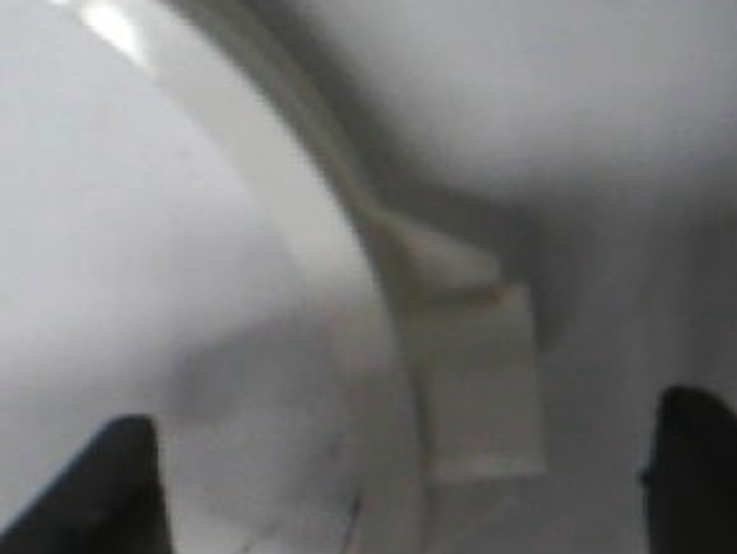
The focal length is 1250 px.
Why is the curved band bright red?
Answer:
It isn't red; it's pale, whitish-grey.
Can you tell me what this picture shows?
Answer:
A blurry close-up shows part of a pale, curved ring-like object with a blocky piece sticking out of its outer side, on a light grey surface, with dark gripper tips at the lower edges.
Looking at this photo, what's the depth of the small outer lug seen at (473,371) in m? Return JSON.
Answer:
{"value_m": 0.123}
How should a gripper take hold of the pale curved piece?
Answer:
Gently, by its curved band.
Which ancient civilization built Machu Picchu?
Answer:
The Inca built Machu Picchu in the 15th century.
